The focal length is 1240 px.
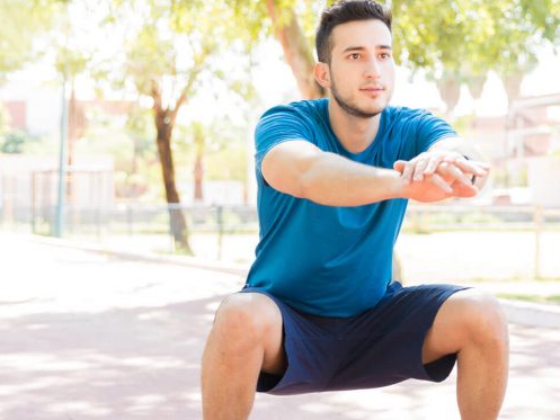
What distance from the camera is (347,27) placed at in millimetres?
4018

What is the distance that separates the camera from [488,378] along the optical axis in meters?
4.01

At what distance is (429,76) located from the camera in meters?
16.5

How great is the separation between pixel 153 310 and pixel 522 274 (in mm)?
7188

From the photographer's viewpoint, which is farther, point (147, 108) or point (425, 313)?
point (147, 108)

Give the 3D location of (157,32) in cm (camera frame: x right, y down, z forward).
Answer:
(-201, -293, 2066)

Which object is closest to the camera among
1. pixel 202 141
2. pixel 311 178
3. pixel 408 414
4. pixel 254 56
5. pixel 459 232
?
pixel 311 178

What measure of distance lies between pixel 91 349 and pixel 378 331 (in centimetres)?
565

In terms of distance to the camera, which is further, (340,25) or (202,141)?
(202,141)

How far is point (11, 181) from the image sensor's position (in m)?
45.8

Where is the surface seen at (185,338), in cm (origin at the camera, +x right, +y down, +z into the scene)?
(-77, 105, 1023)

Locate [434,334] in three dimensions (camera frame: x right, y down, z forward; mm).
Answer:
(505, 410, 4033)

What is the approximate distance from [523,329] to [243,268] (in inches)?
310

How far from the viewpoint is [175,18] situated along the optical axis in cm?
1662

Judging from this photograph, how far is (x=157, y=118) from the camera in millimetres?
27291

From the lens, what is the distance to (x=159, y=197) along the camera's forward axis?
7403 centimetres

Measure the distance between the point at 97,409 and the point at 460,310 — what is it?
3180mm

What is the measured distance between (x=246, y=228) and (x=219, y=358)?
2735cm

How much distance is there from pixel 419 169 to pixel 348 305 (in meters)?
0.89

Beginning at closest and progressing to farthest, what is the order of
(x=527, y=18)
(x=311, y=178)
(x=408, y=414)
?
(x=311, y=178)
(x=408, y=414)
(x=527, y=18)

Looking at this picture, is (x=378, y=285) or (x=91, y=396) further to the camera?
(x=91, y=396)

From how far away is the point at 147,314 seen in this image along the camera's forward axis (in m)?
12.3

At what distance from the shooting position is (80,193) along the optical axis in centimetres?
3973
